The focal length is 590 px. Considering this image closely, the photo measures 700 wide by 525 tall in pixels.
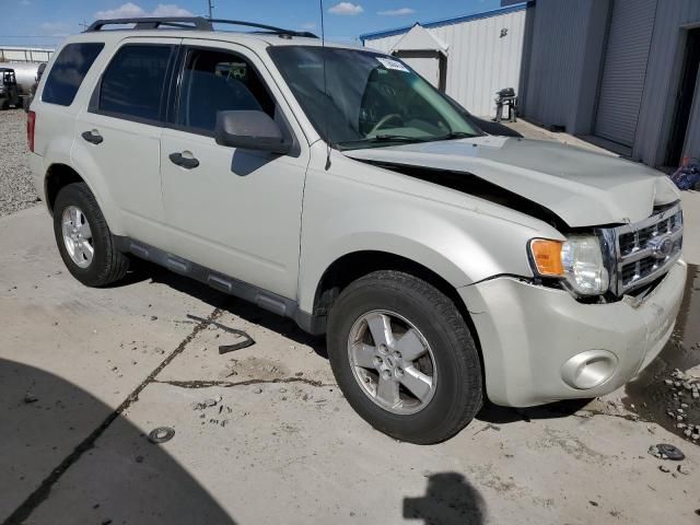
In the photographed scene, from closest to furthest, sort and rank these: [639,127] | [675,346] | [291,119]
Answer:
[291,119], [675,346], [639,127]

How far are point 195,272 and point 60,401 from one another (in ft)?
3.62

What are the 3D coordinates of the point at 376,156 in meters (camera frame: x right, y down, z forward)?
(0.14, -0.53, 2.96)

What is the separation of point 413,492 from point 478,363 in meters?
0.65

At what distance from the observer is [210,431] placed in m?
3.06

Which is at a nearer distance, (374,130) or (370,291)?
(370,291)

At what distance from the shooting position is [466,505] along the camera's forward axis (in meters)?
2.56

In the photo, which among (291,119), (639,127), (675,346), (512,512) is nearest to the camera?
(512,512)

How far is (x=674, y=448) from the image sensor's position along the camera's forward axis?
116 inches

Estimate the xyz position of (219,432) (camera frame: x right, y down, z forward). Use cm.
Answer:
(-68, 88, 305)

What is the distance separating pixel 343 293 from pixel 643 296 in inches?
55.4

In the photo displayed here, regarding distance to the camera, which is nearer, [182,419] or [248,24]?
[182,419]

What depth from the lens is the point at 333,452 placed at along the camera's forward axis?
2.91 meters

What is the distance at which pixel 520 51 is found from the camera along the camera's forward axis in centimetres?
1989

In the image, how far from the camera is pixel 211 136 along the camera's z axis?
11.7 ft

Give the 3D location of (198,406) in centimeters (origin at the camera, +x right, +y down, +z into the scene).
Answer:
(-85, 80, 328)

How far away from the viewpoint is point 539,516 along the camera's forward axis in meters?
2.51

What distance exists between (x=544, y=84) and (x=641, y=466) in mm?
16585

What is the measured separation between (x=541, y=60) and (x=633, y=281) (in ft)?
56.3

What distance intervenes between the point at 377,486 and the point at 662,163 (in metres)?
10.1

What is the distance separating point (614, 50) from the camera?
1357 centimetres

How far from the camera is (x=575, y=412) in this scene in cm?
328

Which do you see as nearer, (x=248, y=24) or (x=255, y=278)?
(x=255, y=278)
